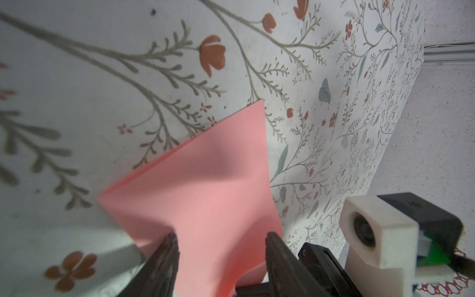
### Tell me if the thin salmon-pink paper sheet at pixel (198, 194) is further right than the fingers.
Nope.

### What's the forward offset of the thin salmon-pink paper sheet from the fingertips along the tool axis?
15 millimeters.

